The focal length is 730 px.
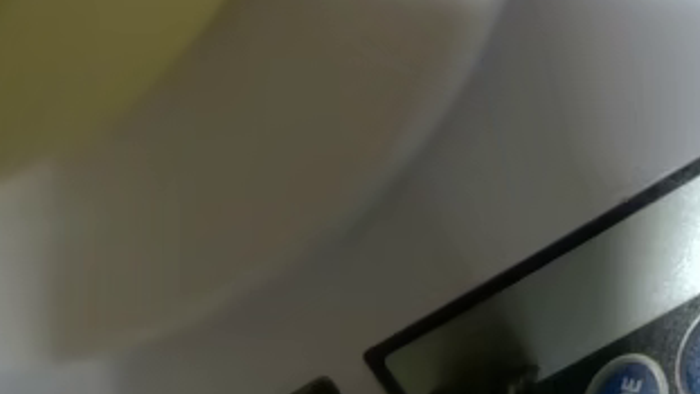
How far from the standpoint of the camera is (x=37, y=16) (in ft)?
0.259

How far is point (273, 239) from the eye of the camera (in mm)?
86

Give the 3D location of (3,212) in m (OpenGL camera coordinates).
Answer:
(-0.037, -0.002, -0.089)

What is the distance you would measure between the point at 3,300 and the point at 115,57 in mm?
34

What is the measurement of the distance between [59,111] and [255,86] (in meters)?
0.020

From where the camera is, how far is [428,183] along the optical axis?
0.292 feet

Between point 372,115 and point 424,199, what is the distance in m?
0.014

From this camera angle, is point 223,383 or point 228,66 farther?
point 223,383

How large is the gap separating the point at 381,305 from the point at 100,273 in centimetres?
3.3

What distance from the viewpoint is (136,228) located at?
0.287 ft

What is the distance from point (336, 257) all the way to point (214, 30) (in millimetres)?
32

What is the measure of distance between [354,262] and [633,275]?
0.035m

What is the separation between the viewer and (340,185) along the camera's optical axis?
8.3cm

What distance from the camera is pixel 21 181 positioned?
8.7 centimetres

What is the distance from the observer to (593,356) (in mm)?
90

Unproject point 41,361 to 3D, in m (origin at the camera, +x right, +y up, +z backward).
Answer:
(-0.036, -0.020, -0.096)

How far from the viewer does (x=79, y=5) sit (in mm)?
78

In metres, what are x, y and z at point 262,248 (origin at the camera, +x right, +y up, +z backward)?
(-0.009, -0.006, -0.086)

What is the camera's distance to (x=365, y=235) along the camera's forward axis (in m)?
0.092
